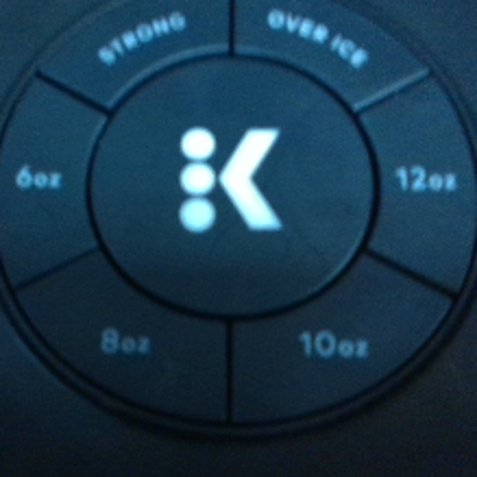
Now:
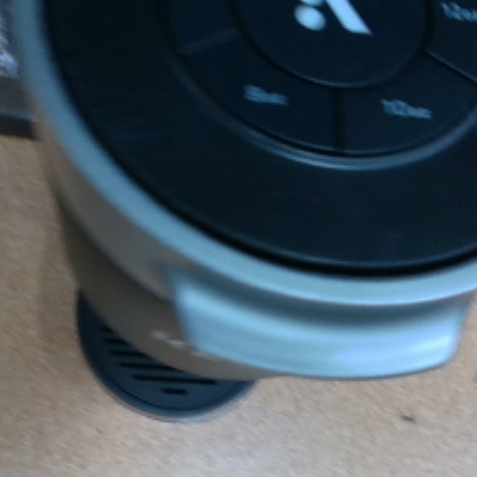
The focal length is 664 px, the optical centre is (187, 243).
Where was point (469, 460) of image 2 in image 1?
out of view
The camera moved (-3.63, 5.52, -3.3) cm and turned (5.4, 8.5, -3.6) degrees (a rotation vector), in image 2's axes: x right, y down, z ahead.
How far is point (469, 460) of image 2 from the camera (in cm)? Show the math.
Match in image 1: out of view, so can't triangulate
Depth ~ 41.4 cm
